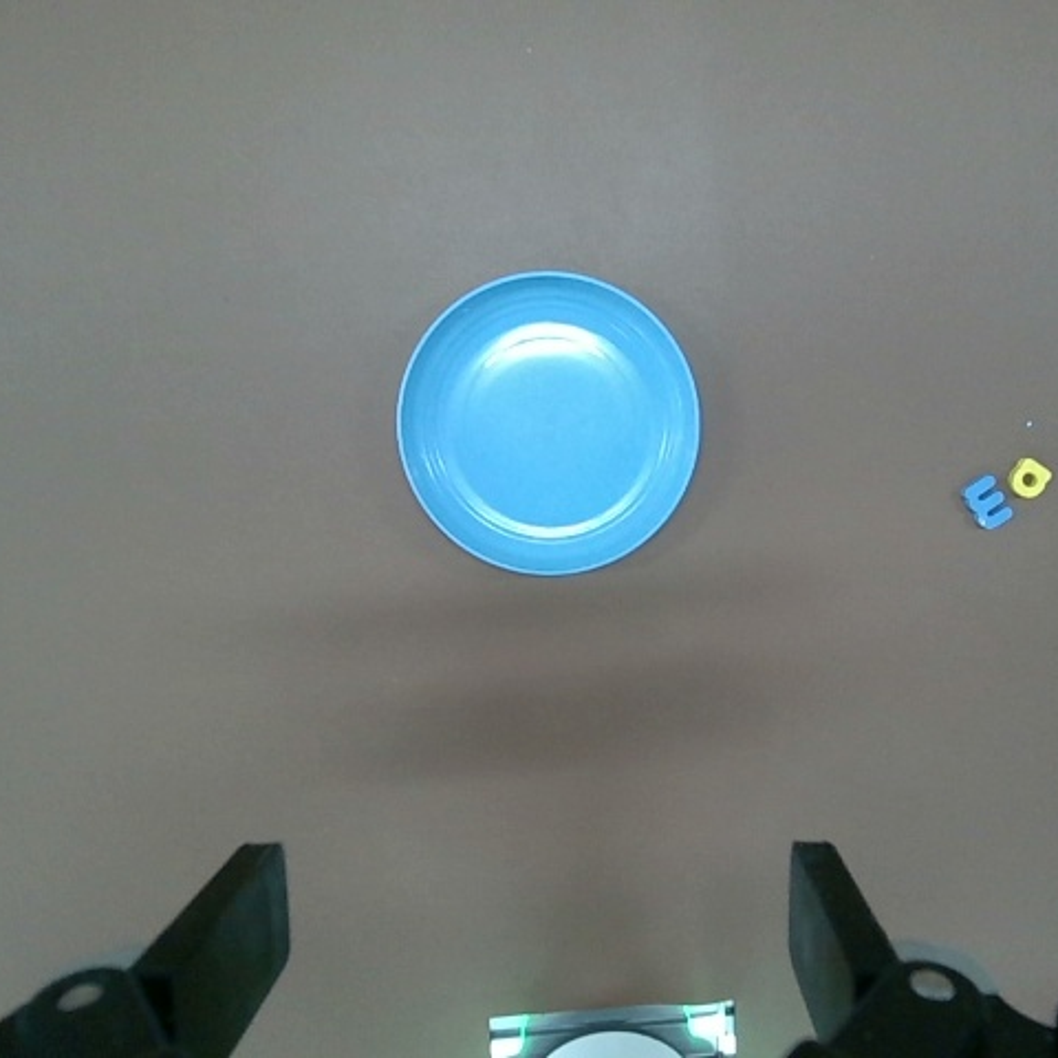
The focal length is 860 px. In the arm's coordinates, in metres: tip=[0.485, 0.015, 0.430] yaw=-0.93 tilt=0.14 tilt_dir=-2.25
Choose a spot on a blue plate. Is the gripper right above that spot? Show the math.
Blue plate: at (547, 406)
Going straight down, the gripper lands at: (558, 492)
Offset right in the image ≈ -0.006 m
Offset up in the image ≈ 0.058 m
Image right, in the arm's axes = (cos(yaw), sin(yaw)) = (cos(-0.93), sin(-0.93)) = (0.598, -0.802)
Image up, in the arm's axes = (-sin(yaw), cos(yaw)) = (0.802, 0.598)
Move = offset right * image right + offset up * image up = -0.006 * (0.598, -0.802) + 0.058 * (0.802, 0.598) = (0.043, 0.039) m
Goal = tip + move = (0.485, 0.015) + (0.043, 0.039) = (0.528, 0.054) m
Distance to move = sqrt(0.043^2 + 0.039^2) = 0.058 m
Lined up (within 0.02 m)? 0.058 >= 0.02, so no
